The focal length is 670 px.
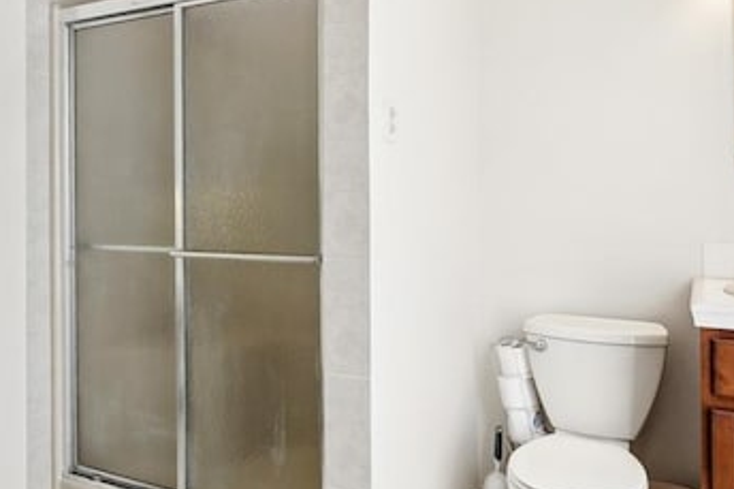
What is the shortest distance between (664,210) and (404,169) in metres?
1.01

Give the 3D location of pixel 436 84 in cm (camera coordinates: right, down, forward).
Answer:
(23, -53, 217)

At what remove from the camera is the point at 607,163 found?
2.42 meters

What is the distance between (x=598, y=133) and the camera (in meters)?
2.43

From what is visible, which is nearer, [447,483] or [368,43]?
[368,43]

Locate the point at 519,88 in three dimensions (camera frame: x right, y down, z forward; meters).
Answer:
(0.58, -0.60, 2.53)

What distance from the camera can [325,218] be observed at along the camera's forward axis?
1.82 meters

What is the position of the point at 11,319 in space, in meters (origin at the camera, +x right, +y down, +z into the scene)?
(-1.23, 0.25, 2.30)

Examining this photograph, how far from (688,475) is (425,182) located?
137 cm

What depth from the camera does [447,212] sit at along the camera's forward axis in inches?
90.8

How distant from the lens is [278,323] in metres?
2.08

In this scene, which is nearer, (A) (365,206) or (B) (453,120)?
(A) (365,206)

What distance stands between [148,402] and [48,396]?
392mm

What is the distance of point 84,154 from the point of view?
2.42 m

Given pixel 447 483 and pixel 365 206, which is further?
pixel 447 483

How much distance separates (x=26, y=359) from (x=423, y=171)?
60.5 inches

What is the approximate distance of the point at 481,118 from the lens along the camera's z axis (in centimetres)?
259

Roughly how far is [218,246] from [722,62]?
1778 mm

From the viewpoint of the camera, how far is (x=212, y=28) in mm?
2122

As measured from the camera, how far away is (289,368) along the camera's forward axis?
6.81 feet

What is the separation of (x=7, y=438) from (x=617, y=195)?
2.29 metres
